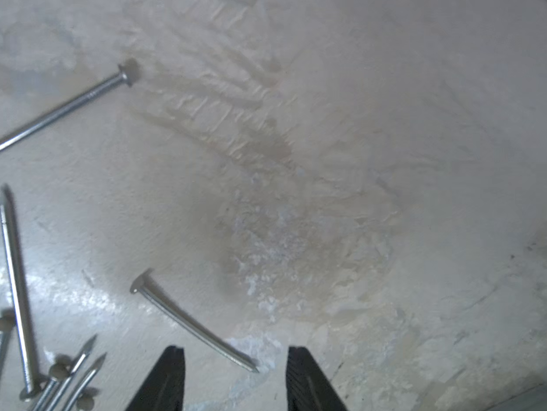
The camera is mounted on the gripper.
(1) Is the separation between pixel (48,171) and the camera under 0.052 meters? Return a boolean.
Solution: False
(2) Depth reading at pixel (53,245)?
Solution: 0.098 meters
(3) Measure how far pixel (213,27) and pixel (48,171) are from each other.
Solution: 0.074 meters
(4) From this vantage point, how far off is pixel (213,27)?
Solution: 0.102 meters
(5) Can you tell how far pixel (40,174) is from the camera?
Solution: 0.091 meters
